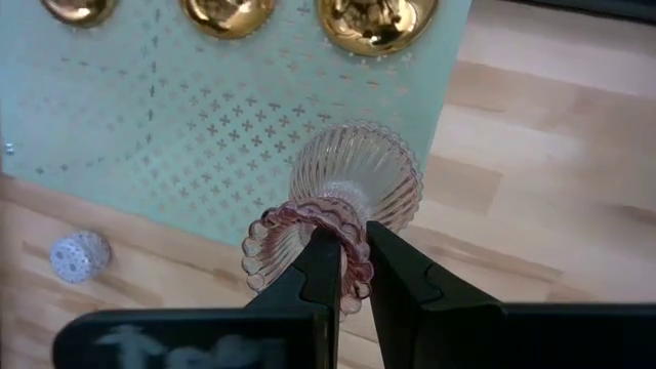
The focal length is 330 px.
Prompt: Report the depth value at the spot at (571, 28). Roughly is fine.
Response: It's 27 centimetres away.

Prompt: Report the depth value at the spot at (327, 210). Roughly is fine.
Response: It's 10 centimetres away.

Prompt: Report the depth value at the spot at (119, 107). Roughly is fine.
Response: It's 23 centimetres away.

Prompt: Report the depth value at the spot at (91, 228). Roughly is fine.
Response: It's 44 centimetres away.

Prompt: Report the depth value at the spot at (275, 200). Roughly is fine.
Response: It's 22 centimetres away.

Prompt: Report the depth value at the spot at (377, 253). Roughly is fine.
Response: It's 8 centimetres away.

